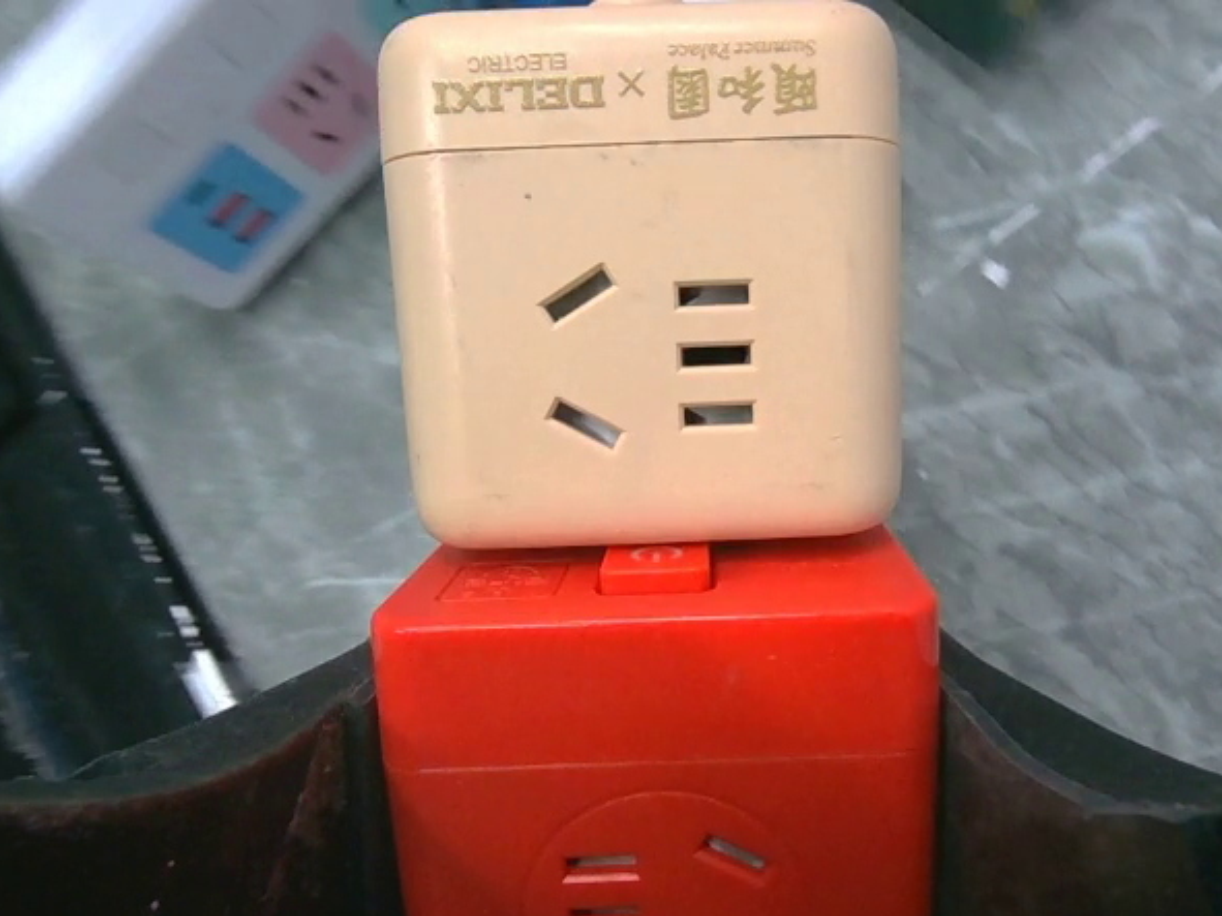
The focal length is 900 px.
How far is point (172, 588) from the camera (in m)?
0.29
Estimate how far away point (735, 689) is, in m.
0.09
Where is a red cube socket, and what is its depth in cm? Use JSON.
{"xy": [658, 735], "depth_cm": 8.9}
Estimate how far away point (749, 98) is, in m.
0.09
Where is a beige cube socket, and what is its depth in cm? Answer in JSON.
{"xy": [642, 149], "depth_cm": 9.1}
